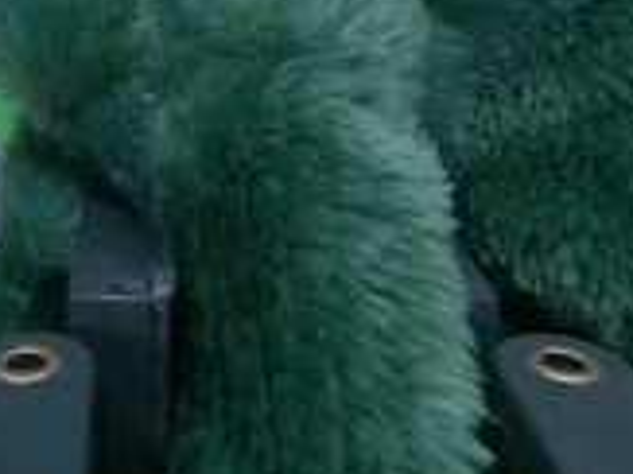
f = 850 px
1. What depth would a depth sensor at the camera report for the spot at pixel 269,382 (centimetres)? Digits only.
7.2
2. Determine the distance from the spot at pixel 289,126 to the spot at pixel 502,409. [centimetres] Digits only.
2.9
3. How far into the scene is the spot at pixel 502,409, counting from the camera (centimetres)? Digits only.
7.2
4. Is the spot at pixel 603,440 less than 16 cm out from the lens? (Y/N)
Y
